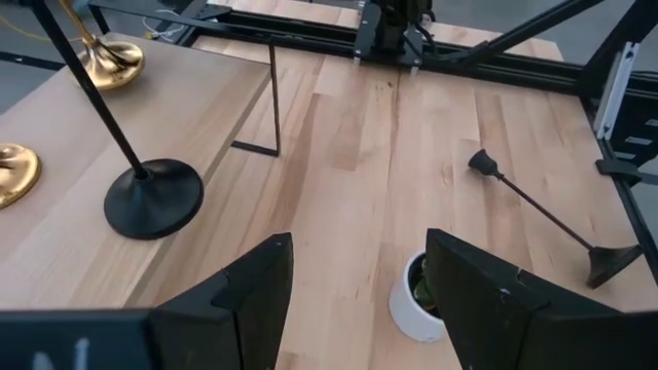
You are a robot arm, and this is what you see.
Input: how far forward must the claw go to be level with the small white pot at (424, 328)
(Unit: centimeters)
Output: 14.9 centimeters
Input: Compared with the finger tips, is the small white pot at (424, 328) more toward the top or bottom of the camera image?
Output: bottom
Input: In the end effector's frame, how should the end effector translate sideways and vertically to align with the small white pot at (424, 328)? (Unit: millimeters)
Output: right by 75 millimeters and down by 173 millimeters
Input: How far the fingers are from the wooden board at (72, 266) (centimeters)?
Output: 21.1 centimeters
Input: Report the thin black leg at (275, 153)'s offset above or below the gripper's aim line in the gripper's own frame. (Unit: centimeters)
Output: down by 6.0 centimeters
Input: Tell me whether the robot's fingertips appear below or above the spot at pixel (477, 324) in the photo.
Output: above
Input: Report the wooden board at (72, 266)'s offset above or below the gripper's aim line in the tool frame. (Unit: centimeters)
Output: down by 6.6 centimeters
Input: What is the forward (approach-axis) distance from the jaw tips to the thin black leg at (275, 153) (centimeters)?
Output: 36.2 centimeters
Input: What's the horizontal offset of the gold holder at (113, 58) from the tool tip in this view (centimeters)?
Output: left by 21.3 centimeters
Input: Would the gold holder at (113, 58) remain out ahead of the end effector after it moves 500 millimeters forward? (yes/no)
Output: no
